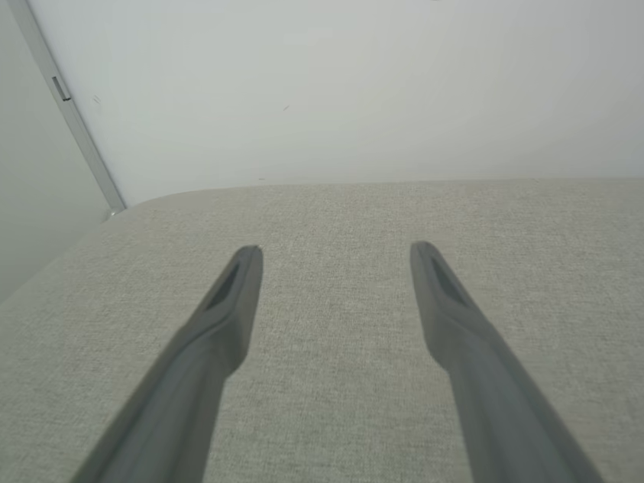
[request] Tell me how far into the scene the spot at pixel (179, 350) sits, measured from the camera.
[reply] Approx. 7.3 cm
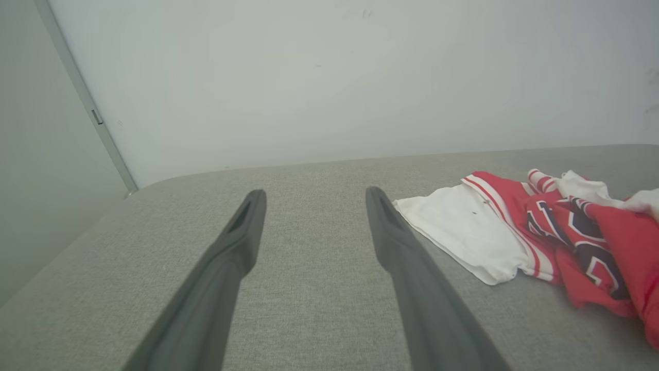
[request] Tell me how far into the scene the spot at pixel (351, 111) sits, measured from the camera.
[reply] Approx. 60.3 cm
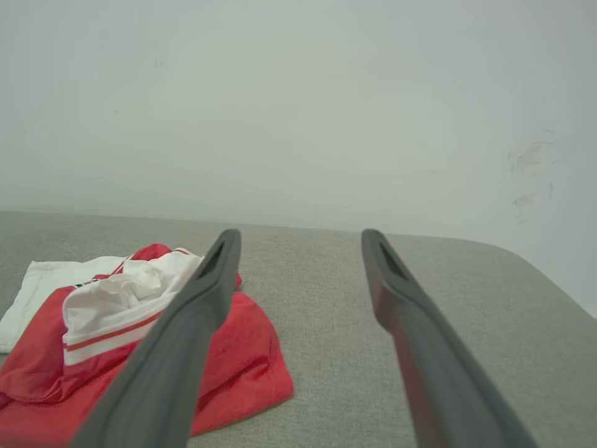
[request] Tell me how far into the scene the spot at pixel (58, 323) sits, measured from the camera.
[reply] Approx. 19.6 cm
